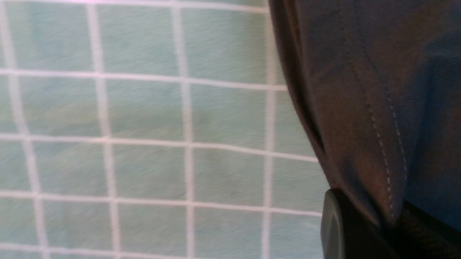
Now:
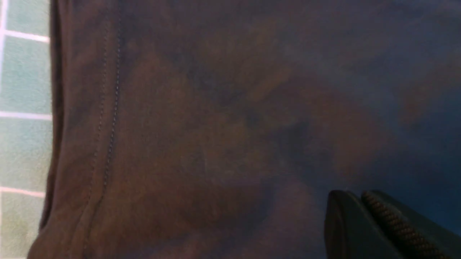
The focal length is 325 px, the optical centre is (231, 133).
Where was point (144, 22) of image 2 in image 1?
out of view
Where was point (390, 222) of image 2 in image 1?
on the gripper
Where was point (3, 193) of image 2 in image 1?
[185, 88]
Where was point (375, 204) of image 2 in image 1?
on the gripper
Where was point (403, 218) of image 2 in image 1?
on the gripper
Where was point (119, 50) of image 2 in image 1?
out of view
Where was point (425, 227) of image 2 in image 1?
on the gripper
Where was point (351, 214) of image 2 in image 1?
on the gripper
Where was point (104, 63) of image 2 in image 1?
out of view
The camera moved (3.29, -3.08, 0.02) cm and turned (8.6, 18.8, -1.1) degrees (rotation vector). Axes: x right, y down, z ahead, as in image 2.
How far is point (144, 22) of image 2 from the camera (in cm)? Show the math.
In image 1: out of view, so can't triangulate
Estimated depth ≈ 17.3 cm
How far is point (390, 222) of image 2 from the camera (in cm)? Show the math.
In image 1: it moves with the camera, so can't triangulate
Estimated depth ≈ 9.5 cm
